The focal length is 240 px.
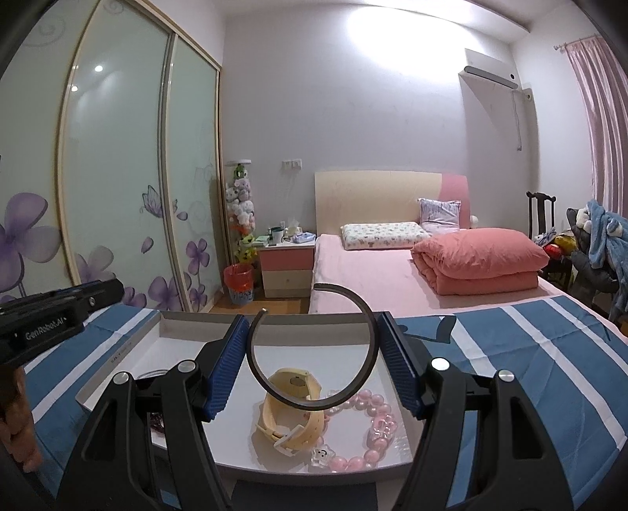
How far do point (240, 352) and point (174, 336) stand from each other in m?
0.263

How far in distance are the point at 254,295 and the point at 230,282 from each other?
27.6 cm

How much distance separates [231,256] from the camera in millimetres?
2191

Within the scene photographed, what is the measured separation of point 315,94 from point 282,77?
14.59 inches

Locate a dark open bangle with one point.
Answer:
(371, 355)

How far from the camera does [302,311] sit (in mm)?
1759

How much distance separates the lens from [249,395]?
20.6 cm

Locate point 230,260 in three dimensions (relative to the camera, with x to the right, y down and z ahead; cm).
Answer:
(-78.9, 5.1, 222.0)

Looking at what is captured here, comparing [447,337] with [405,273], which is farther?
[405,273]

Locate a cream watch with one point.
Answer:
(293, 409)

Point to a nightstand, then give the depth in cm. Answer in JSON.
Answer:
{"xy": [289, 271], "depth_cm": 190.2}

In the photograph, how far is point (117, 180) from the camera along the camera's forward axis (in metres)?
0.869

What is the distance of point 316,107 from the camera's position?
186.3 centimetres

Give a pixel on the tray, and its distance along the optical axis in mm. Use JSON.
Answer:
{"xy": [130, 350], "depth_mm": 222}

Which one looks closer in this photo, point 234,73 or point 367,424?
point 367,424

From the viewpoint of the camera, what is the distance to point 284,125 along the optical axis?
75.73 inches

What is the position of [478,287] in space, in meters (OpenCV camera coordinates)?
(0.755, 0.145, 0.920)

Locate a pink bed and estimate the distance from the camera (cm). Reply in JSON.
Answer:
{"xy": [393, 279], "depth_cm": 119.0}

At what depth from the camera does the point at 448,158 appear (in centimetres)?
189.3

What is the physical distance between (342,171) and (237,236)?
1.080 m

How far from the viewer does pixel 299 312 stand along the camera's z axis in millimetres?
1751

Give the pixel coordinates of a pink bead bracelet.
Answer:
(373, 429)
